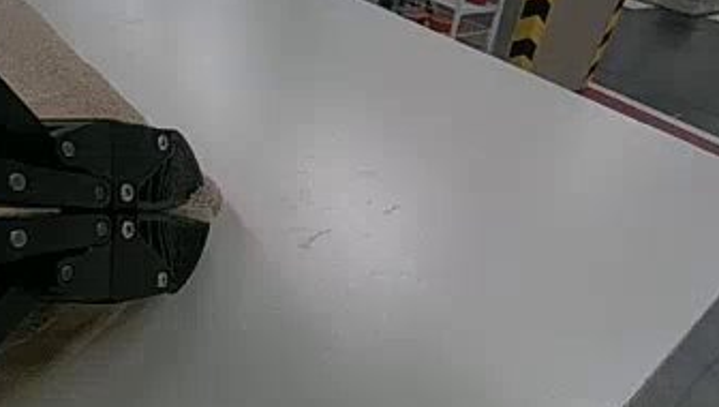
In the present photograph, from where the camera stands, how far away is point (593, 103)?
40.8 centimetres

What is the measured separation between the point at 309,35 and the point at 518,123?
22.8cm

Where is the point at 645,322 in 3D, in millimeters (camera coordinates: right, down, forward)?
(128, 53, 204)

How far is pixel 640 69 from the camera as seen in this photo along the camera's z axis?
3.364m

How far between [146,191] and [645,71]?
3.960 meters

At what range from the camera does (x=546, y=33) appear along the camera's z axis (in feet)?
7.536

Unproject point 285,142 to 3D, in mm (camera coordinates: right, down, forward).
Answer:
(-46, -38, 292)

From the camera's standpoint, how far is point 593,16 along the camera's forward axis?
7.922 feet

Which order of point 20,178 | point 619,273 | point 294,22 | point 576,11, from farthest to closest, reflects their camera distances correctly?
point 576,11
point 294,22
point 619,273
point 20,178

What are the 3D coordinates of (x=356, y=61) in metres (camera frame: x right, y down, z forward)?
(-0.003, -0.128, 0.419)

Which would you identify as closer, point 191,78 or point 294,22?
point 191,78

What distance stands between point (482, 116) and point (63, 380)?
0.308m

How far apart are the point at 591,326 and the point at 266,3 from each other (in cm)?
48.8

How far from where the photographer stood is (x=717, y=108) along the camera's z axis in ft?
9.447

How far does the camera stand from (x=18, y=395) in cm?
14.7

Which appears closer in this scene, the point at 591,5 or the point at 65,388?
the point at 65,388

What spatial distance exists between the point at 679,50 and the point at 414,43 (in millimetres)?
4575

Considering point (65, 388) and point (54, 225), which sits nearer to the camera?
point (54, 225)

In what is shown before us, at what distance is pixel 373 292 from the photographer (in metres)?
0.200

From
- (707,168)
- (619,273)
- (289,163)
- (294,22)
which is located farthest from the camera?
(294,22)

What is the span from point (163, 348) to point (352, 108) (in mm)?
224

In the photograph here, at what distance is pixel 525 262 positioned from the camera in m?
0.228

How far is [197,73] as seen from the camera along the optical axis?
359 millimetres
